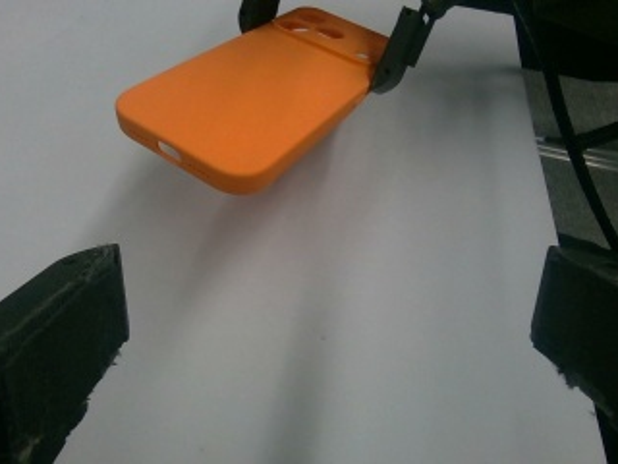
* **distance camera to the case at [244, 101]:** 7.1 in
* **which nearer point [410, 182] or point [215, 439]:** Point [215, 439]
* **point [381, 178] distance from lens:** 11.0 in
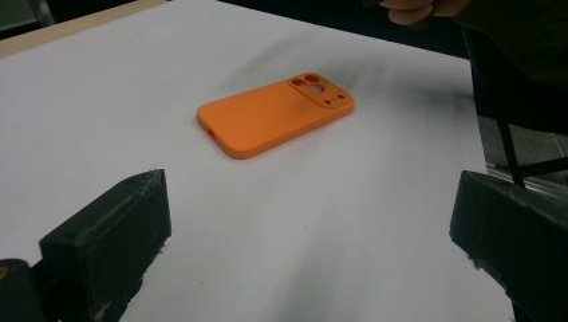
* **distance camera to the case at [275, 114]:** 10.6 in
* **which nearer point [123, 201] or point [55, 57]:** Point [123, 201]
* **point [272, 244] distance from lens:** 7.3 in
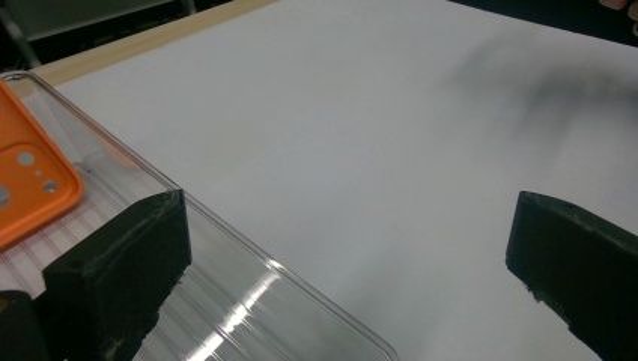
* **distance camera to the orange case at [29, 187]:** 7.7 in
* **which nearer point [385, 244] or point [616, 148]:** Point [385, 244]
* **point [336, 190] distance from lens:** 9.3 in
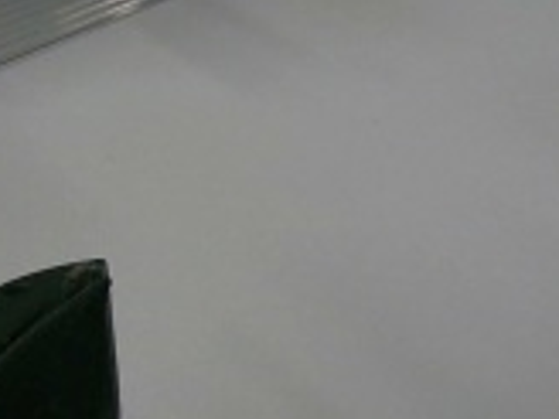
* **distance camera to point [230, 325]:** 9.2 in
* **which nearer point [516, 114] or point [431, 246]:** Point [431, 246]
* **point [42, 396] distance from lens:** 3.0 in
